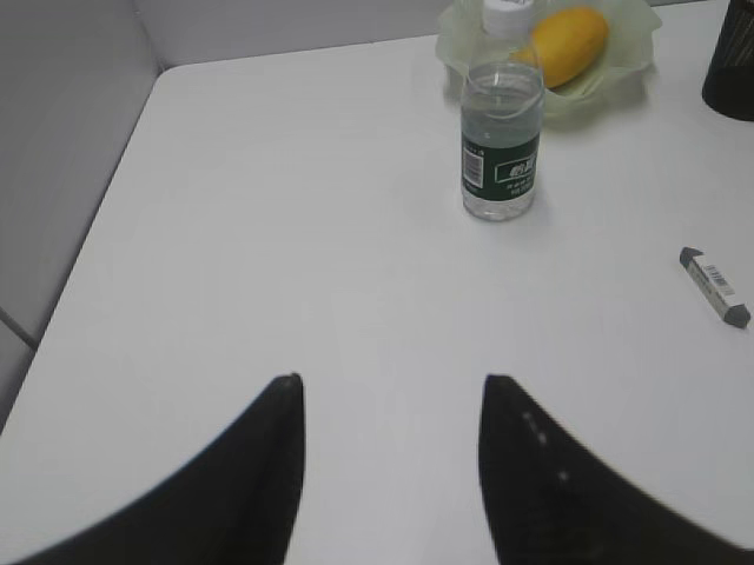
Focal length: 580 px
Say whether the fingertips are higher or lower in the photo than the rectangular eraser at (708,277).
Lower.
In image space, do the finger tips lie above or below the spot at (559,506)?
Above.
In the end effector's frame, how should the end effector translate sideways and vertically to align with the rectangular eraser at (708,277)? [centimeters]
Right: 22.0 centimeters and down: 7.6 centimeters.
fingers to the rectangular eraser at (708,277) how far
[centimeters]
35.6 centimeters.
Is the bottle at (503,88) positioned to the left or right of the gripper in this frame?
Right.
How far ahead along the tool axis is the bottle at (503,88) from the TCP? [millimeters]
310 millimeters.
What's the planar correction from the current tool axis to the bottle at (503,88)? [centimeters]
Right: 8.1 centimeters and up: 4.4 centimeters.
